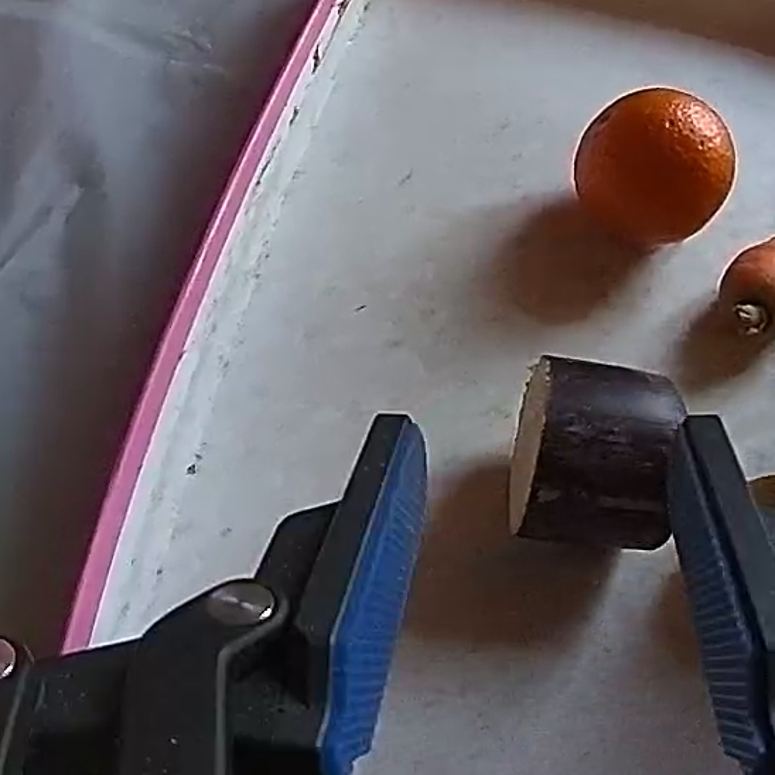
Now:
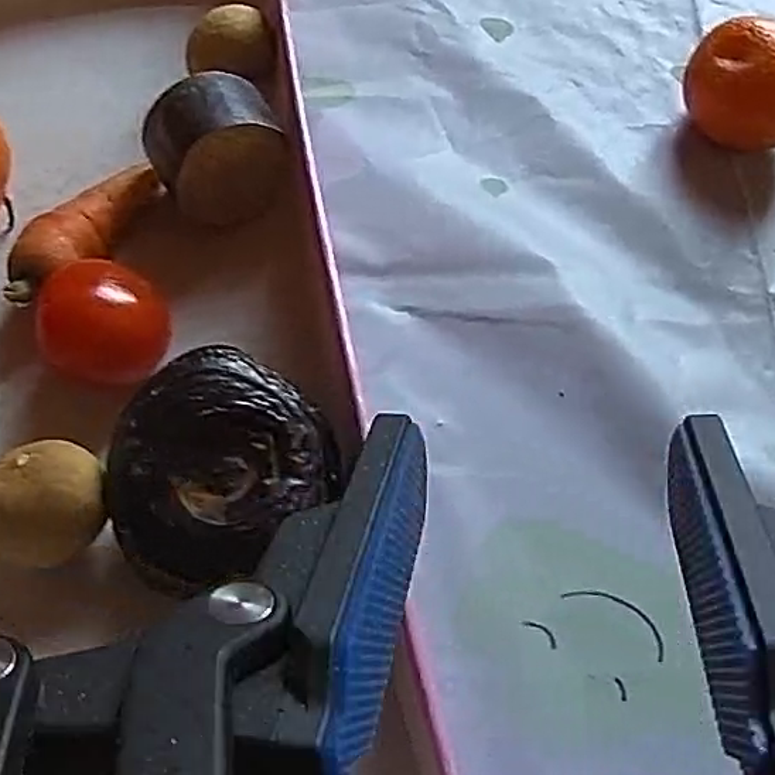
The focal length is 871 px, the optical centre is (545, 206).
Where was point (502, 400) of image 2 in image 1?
out of view
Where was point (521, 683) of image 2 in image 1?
out of view
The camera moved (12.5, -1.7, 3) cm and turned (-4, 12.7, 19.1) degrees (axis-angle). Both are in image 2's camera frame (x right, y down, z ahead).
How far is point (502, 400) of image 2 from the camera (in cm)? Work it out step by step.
Same point in image 1: out of view, so can't triangulate
Estimated depth ≈ 19.1 cm
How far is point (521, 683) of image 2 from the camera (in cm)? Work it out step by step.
Same point in image 1: out of view, so can't triangulate
Estimated depth ≈ 14.8 cm
